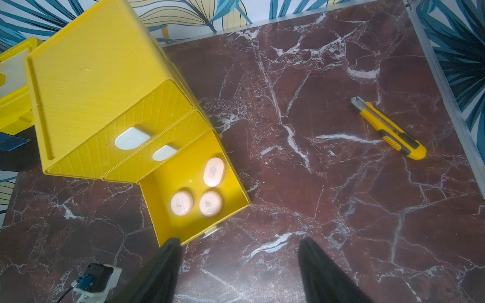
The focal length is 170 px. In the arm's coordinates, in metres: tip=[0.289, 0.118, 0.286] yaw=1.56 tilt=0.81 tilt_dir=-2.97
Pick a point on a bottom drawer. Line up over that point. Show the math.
Bottom drawer: at (179, 175)
Where the gripper would land: (263, 221)
Gap right in the image ≈ -0.196 m
Gap up in the image ≈ 0.093 m
Image right, in the arm's axes = (cos(yaw), sin(yaw)) = (cos(1.56), sin(1.56)) = (0.011, 1.000)
Image up, in the arm's axes = (-sin(yaw), cos(yaw)) = (-1.000, 0.011)
Move = gap right * image right + gap up * image up = -0.196 * (0.011, 1.000) + 0.093 * (-1.000, 0.011) = (-0.095, -0.195) m
New position = tip + move = (0.289, 0.118) + (-0.095, -0.195) = (0.194, -0.077) m
Distance to move = sqrt((-0.095)^2 + (-0.195)^2) = 0.217 m
Lined up to begin with (within 0.02 m)? 0.217 >= 0.02, so no
